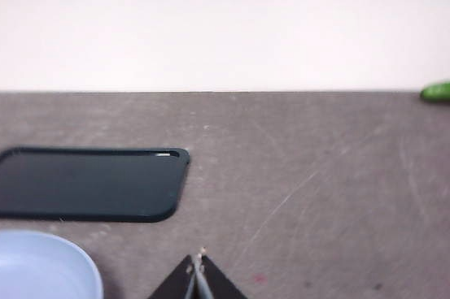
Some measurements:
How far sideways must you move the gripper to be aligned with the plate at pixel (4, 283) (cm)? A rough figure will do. Left: 16 centimetres.
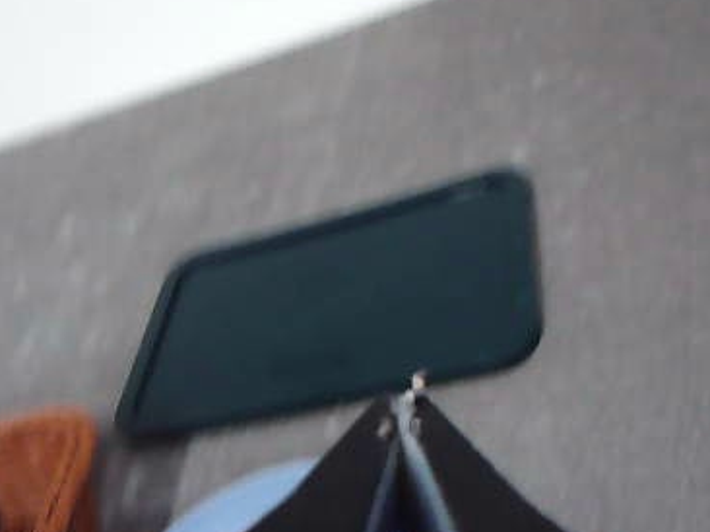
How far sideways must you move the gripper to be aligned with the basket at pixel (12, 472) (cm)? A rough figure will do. Left: 22 centimetres.
